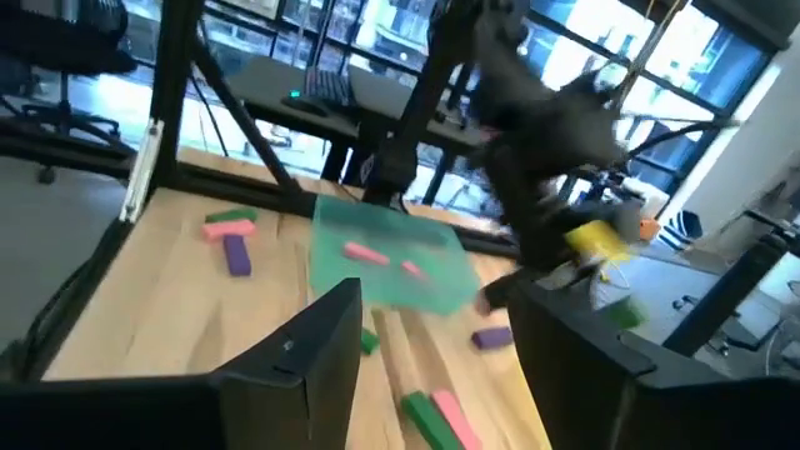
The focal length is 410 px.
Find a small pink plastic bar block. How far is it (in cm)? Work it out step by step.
Location: (238, 226)
Edge pixels: (204, 232), (254, 227)
Apparent size = √((254 - 204)² + (232 - 227)²) = 50 px
Real size ≈ 7.0 cm
Distance = focal length · real size / apparent size = 410 · 7.0 / 50 = 57.4 cm
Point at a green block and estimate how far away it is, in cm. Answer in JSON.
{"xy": [431, 424], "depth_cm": 41.8}
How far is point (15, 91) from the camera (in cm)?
243.5
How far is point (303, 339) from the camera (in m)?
0.07
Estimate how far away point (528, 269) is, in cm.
36.6
